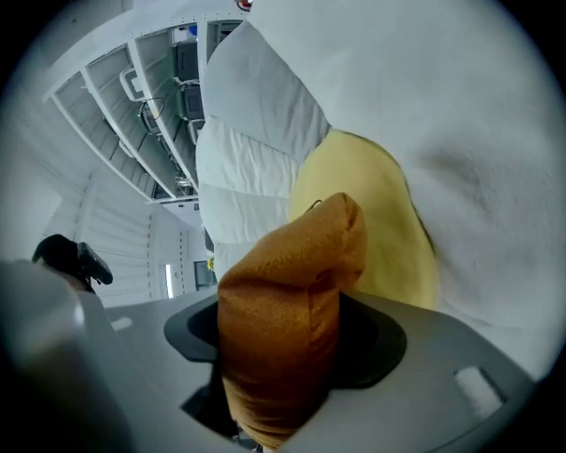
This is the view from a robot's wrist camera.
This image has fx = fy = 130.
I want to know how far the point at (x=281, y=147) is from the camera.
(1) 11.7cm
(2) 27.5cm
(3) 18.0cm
2
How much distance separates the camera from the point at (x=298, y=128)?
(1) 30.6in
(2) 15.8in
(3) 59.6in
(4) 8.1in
4
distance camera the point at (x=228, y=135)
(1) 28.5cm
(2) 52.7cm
1
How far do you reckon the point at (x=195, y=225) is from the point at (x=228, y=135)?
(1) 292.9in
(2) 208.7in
2
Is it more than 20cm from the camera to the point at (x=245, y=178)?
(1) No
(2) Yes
2
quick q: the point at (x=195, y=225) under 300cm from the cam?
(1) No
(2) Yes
1
